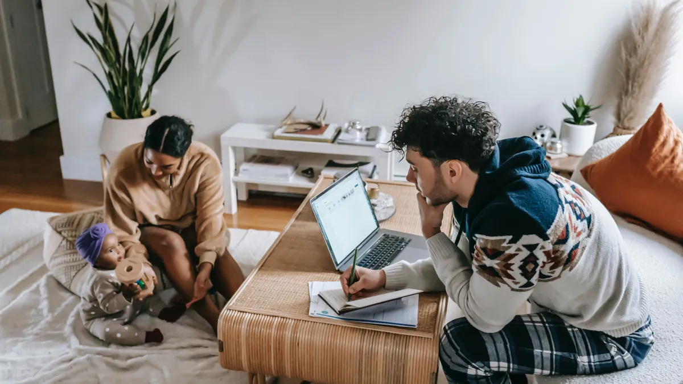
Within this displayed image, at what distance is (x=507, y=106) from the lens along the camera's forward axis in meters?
3.01

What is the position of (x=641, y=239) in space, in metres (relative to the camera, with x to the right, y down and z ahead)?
(1.06, 0.17, 1.94)

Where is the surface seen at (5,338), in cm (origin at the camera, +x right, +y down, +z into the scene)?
(-123, 54, 203)

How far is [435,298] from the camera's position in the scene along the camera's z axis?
150 cm

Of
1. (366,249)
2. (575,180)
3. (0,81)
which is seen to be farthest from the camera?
(0,81)

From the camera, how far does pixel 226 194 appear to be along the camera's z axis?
3.11 metres

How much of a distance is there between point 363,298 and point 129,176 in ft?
3.55

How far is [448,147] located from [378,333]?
19.4 inches

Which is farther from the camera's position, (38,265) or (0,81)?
(0,81)

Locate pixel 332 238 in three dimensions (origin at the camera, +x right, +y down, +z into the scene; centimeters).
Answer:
(-3, 14, 167)

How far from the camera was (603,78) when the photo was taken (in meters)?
2.88

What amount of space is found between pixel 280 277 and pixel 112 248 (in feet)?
2.38

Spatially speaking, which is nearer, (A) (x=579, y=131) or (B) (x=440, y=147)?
(B) (x=440, y=147)

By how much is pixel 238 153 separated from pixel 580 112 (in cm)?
185

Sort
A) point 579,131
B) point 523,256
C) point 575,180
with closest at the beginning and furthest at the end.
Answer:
point 523,256
point 575,180
point 579,131

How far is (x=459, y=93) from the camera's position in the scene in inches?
120

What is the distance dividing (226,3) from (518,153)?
7.64 ft

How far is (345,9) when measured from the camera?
9.83 ft

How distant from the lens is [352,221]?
178cm

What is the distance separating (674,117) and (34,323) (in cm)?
313

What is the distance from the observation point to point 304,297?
152 centimetres

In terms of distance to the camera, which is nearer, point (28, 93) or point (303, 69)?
point (303, 69)

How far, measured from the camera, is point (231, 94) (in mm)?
3260
